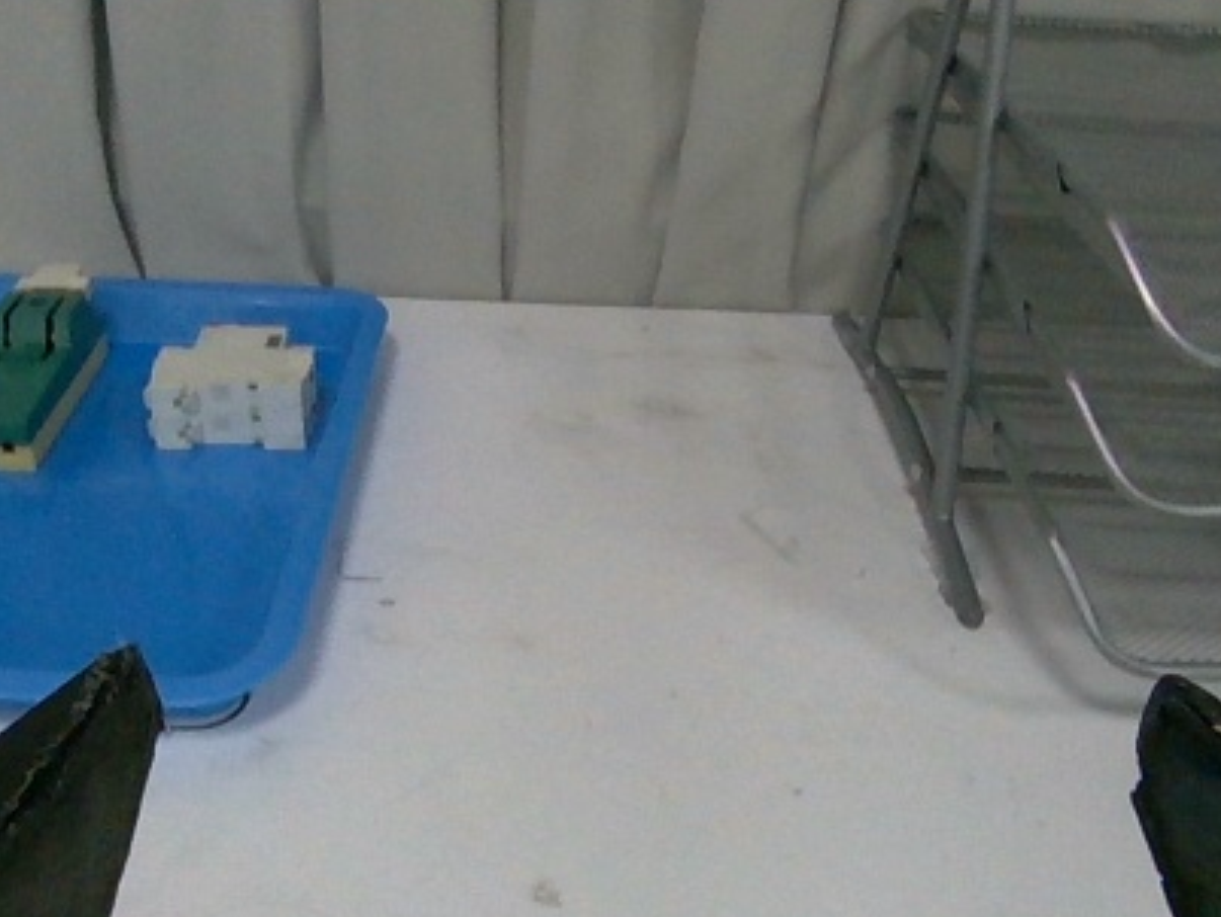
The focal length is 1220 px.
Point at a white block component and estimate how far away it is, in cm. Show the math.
Pixel: (238, 390)
Edge pixels: (147, 387), (314, 387)
Size in the image = 314 − 147 = 167 px
True size ≈ 8.0 cm
Depth = focal length × true size ÷ size in the image = 1220 × 8.0 ÷ 167 = 58.4 cm
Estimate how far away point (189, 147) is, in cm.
67.3
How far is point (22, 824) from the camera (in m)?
0.08
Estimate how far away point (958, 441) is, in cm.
52.2
